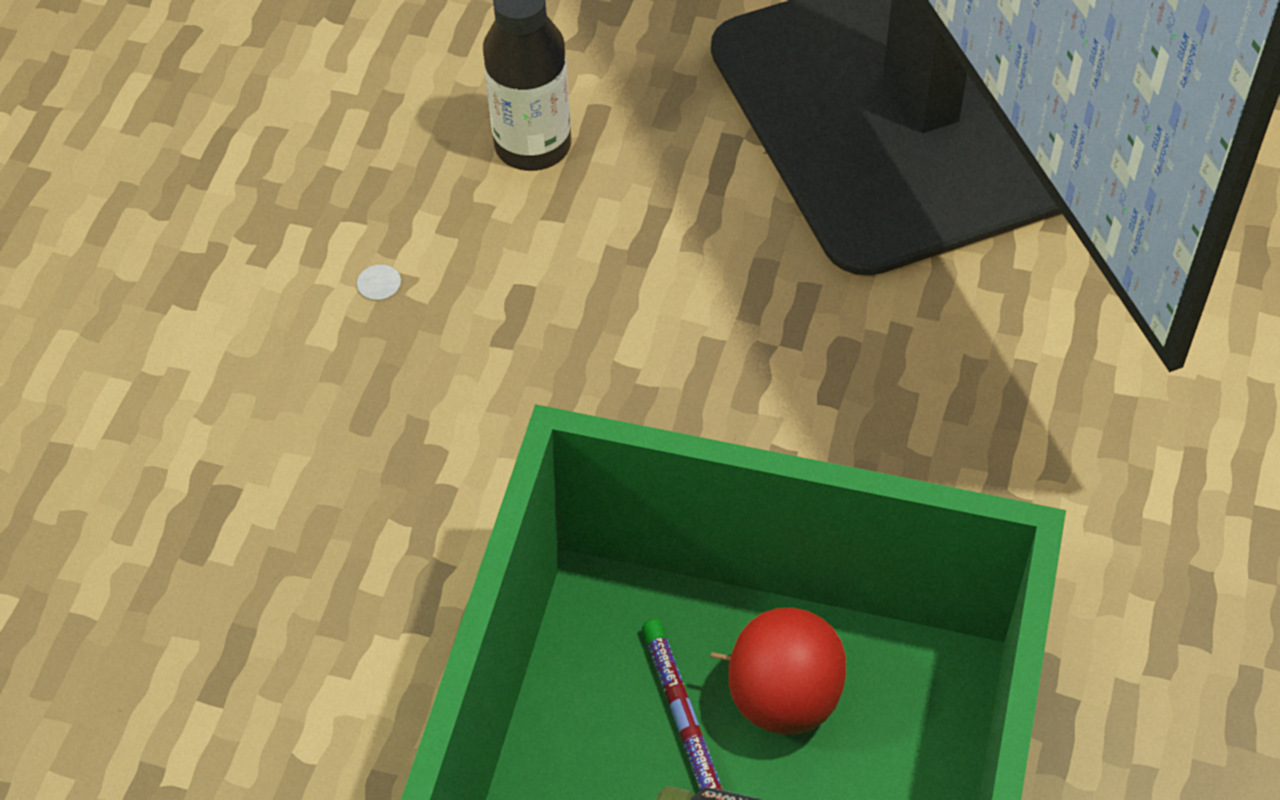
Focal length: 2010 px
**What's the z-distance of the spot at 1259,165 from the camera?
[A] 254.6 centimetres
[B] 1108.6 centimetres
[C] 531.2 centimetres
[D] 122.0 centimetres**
[D]

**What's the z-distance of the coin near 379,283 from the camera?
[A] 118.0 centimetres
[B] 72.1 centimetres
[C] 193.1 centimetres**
[A]

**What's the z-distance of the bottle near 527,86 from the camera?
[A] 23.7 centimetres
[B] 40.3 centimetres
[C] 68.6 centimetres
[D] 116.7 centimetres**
[D]

